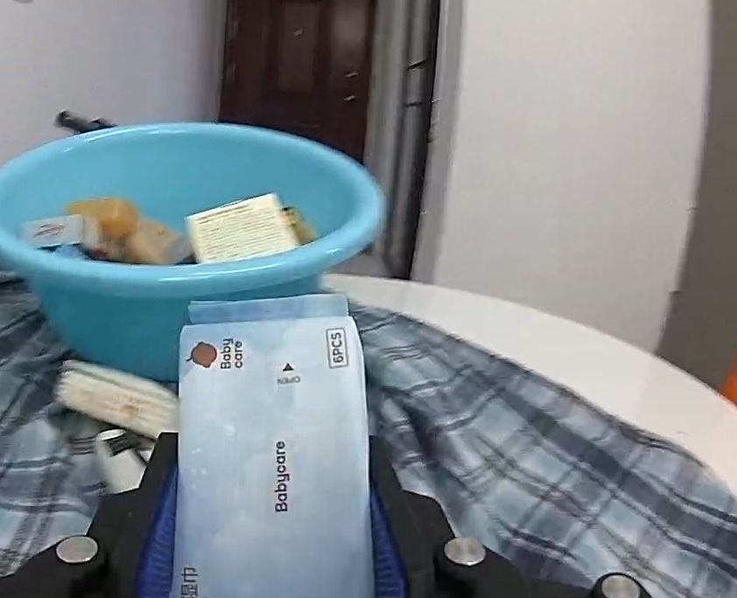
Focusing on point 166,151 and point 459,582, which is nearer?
point 459,582

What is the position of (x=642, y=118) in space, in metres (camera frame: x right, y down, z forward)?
(0.951, -0.598, 1.585)

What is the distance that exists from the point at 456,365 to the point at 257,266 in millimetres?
172

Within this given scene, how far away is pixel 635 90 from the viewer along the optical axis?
1.551 meters

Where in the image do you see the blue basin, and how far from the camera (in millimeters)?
[126, 321], 296 millimeters

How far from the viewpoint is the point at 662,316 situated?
1.843 metres

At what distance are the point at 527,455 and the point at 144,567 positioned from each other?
0.282 meters

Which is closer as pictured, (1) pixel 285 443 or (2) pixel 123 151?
(1) pixel 285 443

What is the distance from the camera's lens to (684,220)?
5.621 ft

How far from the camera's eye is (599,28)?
147.8 centimetres

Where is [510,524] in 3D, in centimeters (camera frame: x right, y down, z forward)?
(8.0, 11.7, 26.2)

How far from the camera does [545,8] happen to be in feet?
4.769

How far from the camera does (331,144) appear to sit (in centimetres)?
418.2

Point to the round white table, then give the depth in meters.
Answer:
(572, 356), 0.511 meters

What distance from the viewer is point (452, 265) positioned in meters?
1.731

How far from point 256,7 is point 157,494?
4.401 meters

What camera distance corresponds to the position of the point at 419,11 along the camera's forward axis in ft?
8.758

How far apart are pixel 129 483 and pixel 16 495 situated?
6.6 centimetres

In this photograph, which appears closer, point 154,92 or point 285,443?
point 285,443
